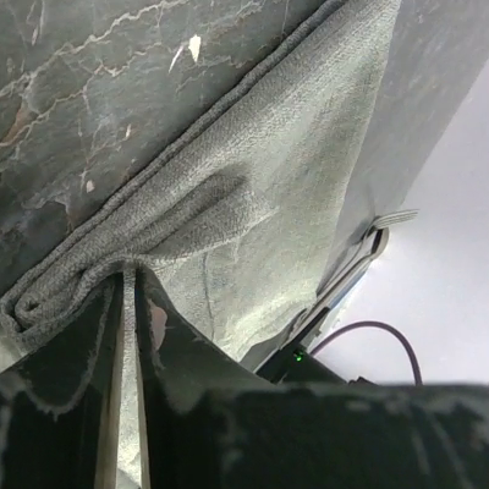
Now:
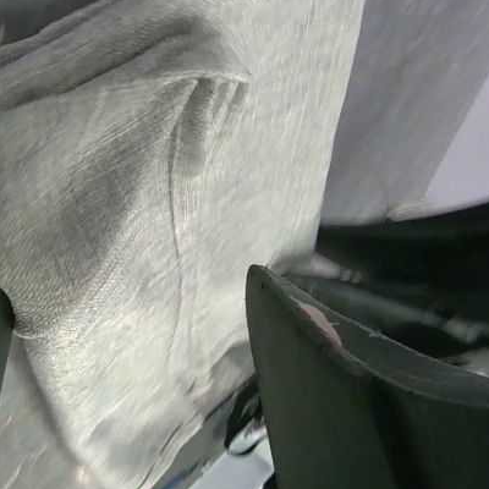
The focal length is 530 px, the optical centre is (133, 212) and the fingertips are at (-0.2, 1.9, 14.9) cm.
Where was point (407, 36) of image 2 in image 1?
[410, 75]
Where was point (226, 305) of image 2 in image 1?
[250, 313]
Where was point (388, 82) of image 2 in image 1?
[391, 115]
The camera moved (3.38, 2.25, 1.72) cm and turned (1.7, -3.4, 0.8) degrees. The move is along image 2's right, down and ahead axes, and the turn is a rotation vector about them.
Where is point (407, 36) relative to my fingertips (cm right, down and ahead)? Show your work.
Same point in image 1: (410, 75)
Lens distortion: small
With the camera's turn undone = (410, 75) rotated by (-1.7, 3.4, -0.8) degrees = (447, 83)
Disparity in y = 83 - 36 = 47 px
Pixels from centre = 83 - 212 = -129 px
Depth = (focal length · move down - pixels from centre · move ahead) / disparity = (530 · 2.25 - (-129) · 1.72) / 47 = (1192.5 - (-221.88)) / 47 = 1414.38 / 47 = 30.1 cm
Right of the camera ≈ 15.8 cm
Down from the camera ≈ -10.1 cm
Offset = (right, down, depth) - fingertips = (15.8, -10.1, 30.1) - (-0.2, 1.9, 14.9) = (16.0, -12.0, 15.2) cm
Would the fingertips close on that exact spot? no
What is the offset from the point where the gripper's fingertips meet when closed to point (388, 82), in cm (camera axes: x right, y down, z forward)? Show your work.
Same point in image 1: (391, 115)
Lens distortion: small
With the camera's turn undone = (391, 115) rotated by (-1.7, 3.4, -0.8) degrees = (428, 124)
Disparity in y = 124 - 82 = 42 px
Pixels from centre = 124 - 212 = -88 px
Depth = (focal length · move down - pixels from centre · move ahead) / disparity = (530 · 2.25 - (-88) · 1.72) / 42 = (1192.5 - (-151.36)) / 42 = 1343.86 / 42 = 32.0 cm
Right of the camera ≈ 15.5 cm
Down from the camera ≈ -7.9 cm
Offset = (right, down, depth) - fingertips = (15.5, -7.9, 32.0) - (-0.2, 1.9, 14.9) = (15.7, -9.8, 17.1) cm
Would the fingertips close on that exact spot? no
